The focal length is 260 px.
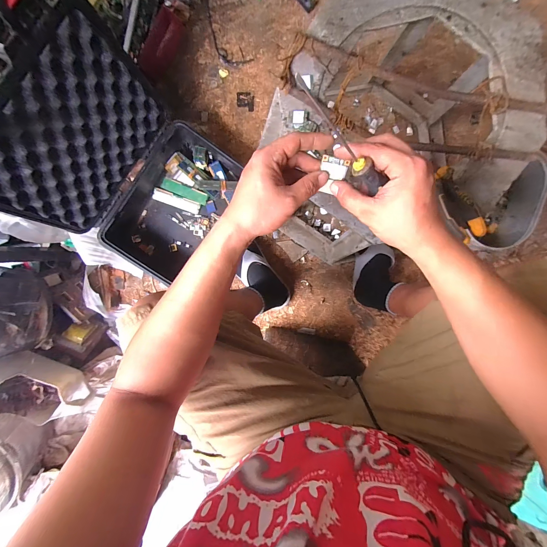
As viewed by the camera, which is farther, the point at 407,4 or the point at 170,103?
the point at 170,103

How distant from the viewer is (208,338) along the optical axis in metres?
0.303

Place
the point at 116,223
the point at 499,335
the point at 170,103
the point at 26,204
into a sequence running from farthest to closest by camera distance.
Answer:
1. the point at 170,103
2. the point at 116,223
3. the point at 26,204
4. the point at 499,335

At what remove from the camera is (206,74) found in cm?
73.8

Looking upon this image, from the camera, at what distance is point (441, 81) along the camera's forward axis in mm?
697

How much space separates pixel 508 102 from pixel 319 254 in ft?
1.551

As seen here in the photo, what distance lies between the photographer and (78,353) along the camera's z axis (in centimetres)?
76.2

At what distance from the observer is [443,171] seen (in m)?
0.394

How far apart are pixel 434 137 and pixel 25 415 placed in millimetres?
1299

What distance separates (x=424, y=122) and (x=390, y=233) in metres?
0.650

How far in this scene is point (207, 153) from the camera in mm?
697

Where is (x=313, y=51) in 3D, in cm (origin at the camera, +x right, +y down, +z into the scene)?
(5.9, -32.6, 38.3)

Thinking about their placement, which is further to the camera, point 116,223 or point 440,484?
point 116,223

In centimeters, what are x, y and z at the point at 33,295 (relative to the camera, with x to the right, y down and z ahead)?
(-61.5, 5.6, 67.0)

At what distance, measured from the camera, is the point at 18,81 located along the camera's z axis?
0.393 m

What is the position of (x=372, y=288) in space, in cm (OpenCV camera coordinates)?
(27.0, 4.0, 70.8)

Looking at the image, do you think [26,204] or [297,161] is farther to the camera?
[26,204]

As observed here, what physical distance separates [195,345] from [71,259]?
2.379ft

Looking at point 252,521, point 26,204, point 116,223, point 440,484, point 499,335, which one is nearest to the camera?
point 252,521

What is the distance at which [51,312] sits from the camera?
677 mm

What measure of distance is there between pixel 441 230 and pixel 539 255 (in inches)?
31.32

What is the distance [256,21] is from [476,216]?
0.774m

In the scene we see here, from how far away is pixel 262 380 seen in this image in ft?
1.242
